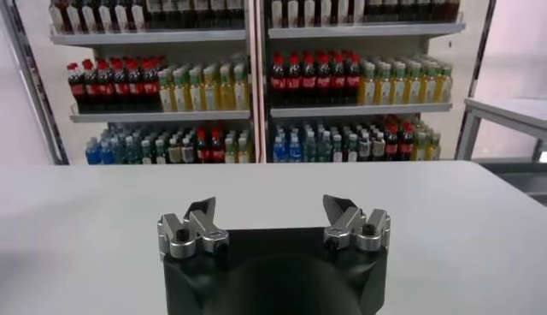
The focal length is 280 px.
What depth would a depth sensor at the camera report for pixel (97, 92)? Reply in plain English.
The image puts pixel (97, 92) at a depth of 1.31 meters.
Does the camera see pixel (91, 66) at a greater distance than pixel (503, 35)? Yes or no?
No
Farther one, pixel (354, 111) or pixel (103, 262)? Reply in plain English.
Checking pixel (354, 111) against pixel (103, 262), the farther from the camera turns out to be pixel (354, 111).
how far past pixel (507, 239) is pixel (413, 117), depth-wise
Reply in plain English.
With pixel (507, 239) set to zero depth, pixel (413, 117) sits at 1.20 meters.
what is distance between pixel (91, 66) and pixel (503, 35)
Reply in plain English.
Straight-line distance, pixel (91, 66) to pixel (503, 35): 2.41 meters.
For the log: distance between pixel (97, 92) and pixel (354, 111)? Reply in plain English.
The real-world distance between pixel (97, 92) and pixel (354, 111) is approximately 1.22 meters.
